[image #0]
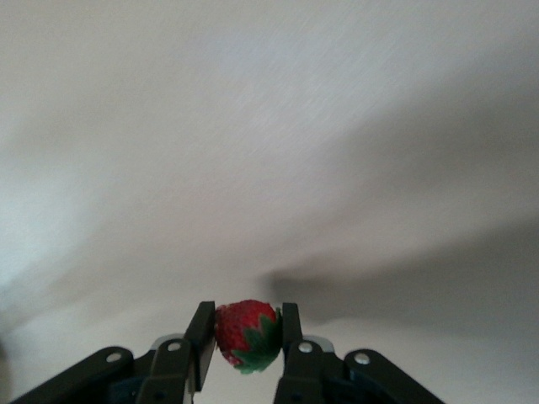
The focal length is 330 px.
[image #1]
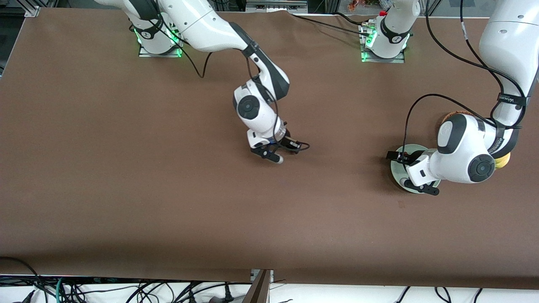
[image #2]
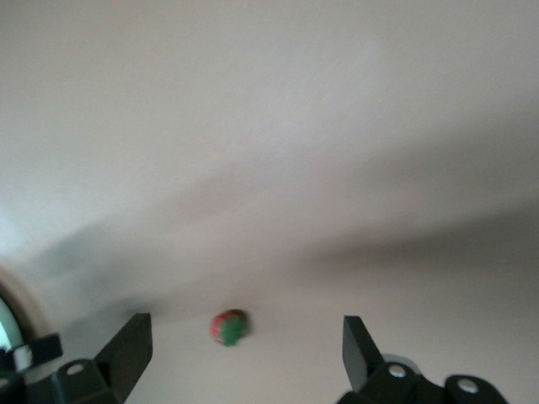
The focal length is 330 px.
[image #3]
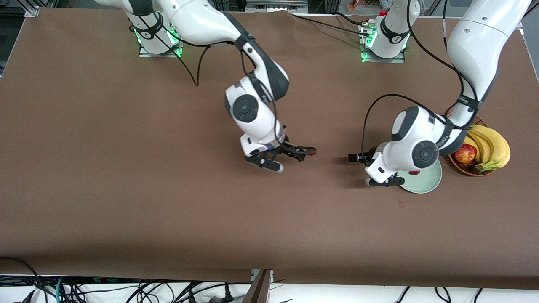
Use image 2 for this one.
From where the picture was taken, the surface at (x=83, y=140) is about 12.6in away.
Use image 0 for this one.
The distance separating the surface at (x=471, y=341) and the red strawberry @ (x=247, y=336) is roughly 3.9in.
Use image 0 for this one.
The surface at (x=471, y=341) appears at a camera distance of 5.6in.
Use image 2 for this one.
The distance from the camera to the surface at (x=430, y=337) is 10.0in.
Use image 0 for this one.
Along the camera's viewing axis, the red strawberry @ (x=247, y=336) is 5.4in out.
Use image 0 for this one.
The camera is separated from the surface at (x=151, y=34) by 6.3in.
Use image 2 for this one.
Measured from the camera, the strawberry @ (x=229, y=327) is 11.9in away.
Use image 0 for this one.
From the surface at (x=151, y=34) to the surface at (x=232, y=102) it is 2.2in.
